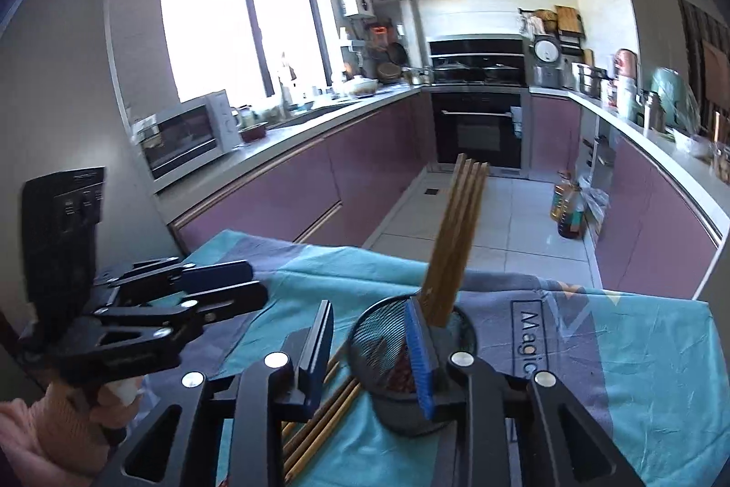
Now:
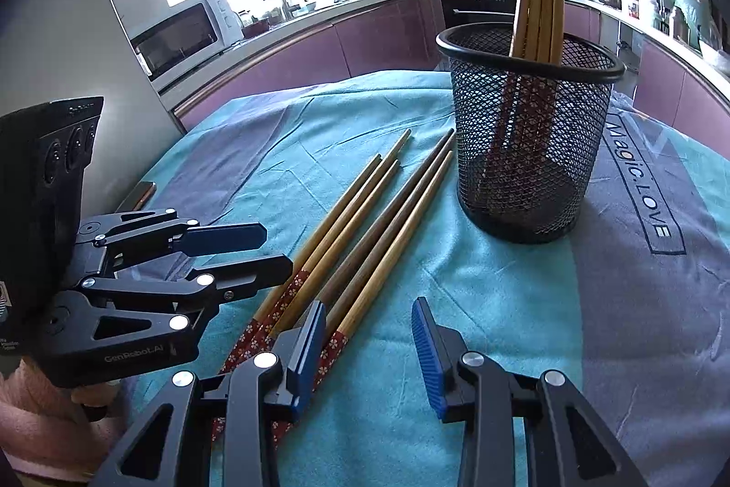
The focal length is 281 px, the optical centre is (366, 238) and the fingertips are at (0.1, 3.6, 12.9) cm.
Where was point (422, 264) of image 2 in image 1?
[340, 442]
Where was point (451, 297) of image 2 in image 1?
[353, 462]
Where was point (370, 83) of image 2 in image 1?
[334, 266]
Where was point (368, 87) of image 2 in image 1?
[331, 271]
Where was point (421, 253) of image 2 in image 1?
[340, 435]
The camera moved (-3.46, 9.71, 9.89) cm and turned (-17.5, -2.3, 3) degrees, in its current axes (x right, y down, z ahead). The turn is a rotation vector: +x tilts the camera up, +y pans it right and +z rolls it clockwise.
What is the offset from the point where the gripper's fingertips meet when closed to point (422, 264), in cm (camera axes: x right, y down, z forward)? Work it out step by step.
Match in image 1: (340, 442)
Lens distortion: too large to triangulate
Estimated depth ~ 14.1 cm
Right of the camera = (x - centre x) * depth / focal length = (422 - 366) * 14.1 / 281 = 2.8 cm
Down from the camera = (y - centre y) * depth / focal length = (264 - 238) * 14.1 / 281 = 1.3 cm
Offset = (right, down, depth) - fingertips = (2.8, 1.3, 14.1) - (0.1, 3.6, 12.9) = (2.7, -2.3, 1.2) cm
Between the fingers? no
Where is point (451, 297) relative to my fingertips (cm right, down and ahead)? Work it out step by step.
Match in image 1: (353, 462)
Lens distortion: significant, but it mostly cancels in the depth
Corrected for the turn = (353, 462) rotated by (17.5, 2.3, -3) degrees = (373, 346)
Parallax in x = 373 - 451 = -78 px
Pixels from centre = 373 - 366 = 7 px
Depth = (focal length * move right - pixels from centre * move ahead) / parallax = (281 * (-3.46) - 7 * 9.89) / (-78) = (-972.26 - 69.23) / (-78) = -1041.49 / (-78) = 13.4 cm
Right of the camera ~ 4.2 cm
Down from the camera ~ 2.9 cm
Offset = (right, down, depth) - fingertips = (4.2, 2.9, 13.4) - (0.1, 3.6, 12.9) = (4.1, -0.7, 0.5) cm
Between the fingers? maybe
